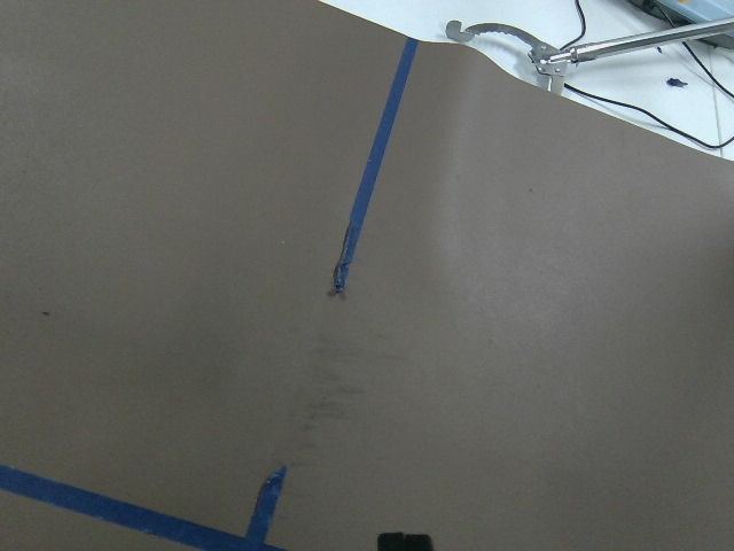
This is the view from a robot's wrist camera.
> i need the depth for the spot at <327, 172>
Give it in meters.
0.368 m.
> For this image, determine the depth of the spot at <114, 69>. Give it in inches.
14.3 in.
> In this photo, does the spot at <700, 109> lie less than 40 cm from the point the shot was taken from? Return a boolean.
False
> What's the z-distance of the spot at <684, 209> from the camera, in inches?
17.2 in.
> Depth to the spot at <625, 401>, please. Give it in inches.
13.6 in.
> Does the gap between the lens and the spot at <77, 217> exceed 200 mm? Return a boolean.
True
